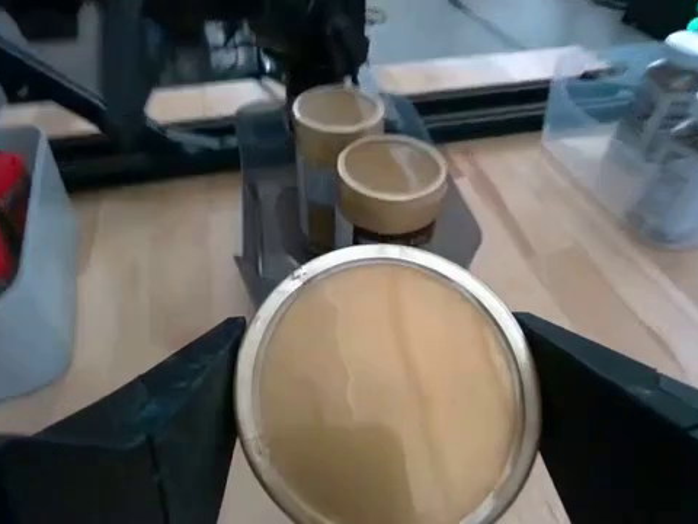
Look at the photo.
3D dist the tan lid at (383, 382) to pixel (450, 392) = 1.3 centimetres
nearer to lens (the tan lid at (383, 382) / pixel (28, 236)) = The tan lid at (383, 382)
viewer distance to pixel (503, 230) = 39.8 centimetres
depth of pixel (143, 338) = 31.2 centimetres
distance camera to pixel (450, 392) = 8.9 centimetres
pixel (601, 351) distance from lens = 8.7 centimetres
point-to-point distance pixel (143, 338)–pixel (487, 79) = 50.8 centimetres
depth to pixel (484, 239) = 38.9 centimetres
